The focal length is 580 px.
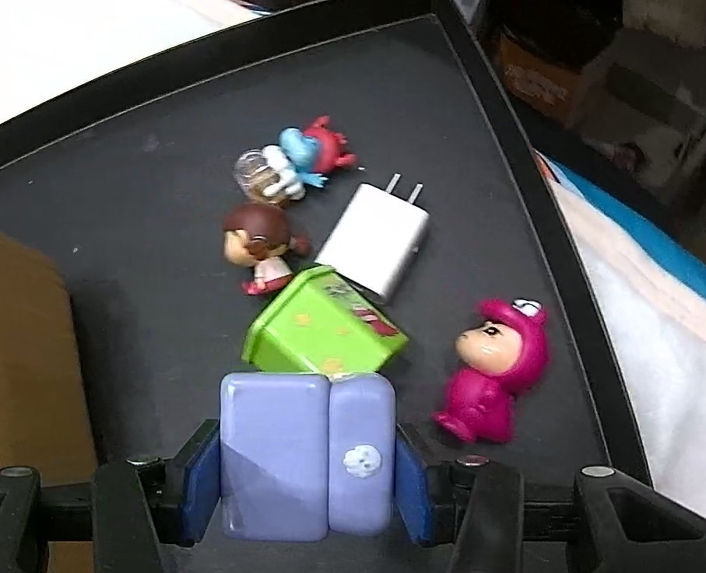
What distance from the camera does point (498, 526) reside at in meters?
0.073

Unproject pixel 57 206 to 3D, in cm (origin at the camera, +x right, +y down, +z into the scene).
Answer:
(-17.4, -4.9, 31.0)

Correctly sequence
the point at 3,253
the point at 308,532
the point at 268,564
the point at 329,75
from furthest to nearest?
1. the point at 329,75
2. the point at 268,564
3. the point at 3,253
4. the point at 308,532

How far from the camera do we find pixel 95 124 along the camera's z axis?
12.74 inches

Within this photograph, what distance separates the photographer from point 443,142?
0.963 ft

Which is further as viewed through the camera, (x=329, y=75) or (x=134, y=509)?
(x=329, y=75)

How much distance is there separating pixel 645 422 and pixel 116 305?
0.877 ft

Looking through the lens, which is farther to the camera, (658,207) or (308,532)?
(658,207)

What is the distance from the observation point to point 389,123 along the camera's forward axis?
0.300 m

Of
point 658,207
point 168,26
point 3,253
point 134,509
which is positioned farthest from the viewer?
point 658,207

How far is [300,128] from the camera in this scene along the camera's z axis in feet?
1.000

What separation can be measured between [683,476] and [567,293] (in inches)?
4.07

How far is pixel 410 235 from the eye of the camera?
10.28 inches

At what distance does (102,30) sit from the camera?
14.38 inches

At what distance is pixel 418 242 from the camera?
0.268 meters

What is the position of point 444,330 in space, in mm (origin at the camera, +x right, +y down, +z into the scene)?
(42, 20, 264)

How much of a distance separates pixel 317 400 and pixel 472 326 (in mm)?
155

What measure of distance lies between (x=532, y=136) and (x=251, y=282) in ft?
1.424

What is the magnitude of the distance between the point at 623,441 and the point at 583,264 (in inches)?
3.33

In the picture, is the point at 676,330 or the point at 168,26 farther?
the point at 168,26

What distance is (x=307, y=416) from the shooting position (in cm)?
12.1

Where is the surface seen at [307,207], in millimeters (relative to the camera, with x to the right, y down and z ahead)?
(-23, -40, 290)
